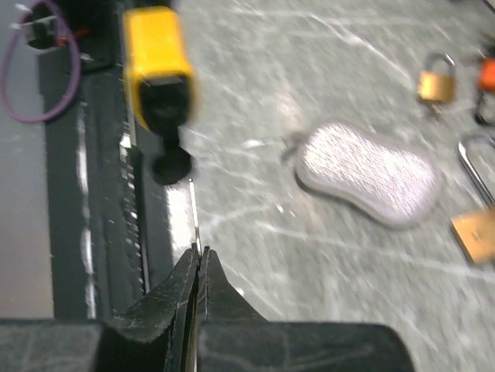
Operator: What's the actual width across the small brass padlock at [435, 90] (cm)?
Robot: 3.9 centimeters.
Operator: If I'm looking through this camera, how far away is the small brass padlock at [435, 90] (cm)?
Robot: 40.0 centimeters.
